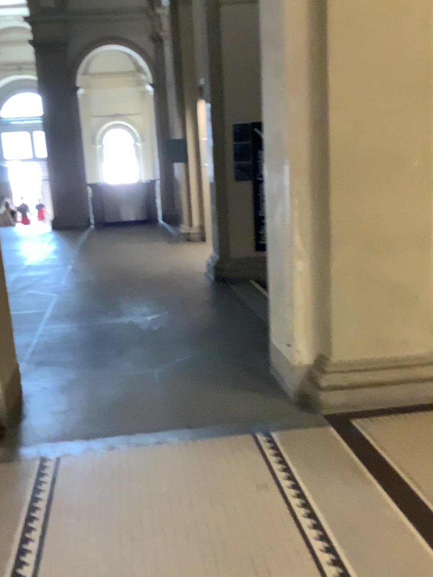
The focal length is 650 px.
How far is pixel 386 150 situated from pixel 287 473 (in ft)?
5.84

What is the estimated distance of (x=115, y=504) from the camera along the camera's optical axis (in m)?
2.86

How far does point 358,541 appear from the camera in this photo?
2.50m

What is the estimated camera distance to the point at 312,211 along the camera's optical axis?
3756 mm

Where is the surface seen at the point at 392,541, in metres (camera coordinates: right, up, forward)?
(0.67, -0.96, 2.49)

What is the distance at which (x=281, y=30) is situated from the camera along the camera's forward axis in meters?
3.58

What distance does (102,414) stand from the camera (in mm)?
3947

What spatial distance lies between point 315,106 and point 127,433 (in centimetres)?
211

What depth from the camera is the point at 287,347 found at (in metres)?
4.06

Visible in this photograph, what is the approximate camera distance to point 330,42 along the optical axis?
345cm

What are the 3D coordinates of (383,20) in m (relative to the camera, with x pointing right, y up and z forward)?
(0.86, 1.38, 3.42)

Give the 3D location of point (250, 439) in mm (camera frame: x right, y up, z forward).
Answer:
(181, -807, 3471)

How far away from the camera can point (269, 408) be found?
394 centimetres

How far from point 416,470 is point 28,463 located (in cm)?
192

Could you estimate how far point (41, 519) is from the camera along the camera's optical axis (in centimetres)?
277

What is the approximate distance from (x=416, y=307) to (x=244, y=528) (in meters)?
1.77

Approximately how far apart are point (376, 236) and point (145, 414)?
1704mm
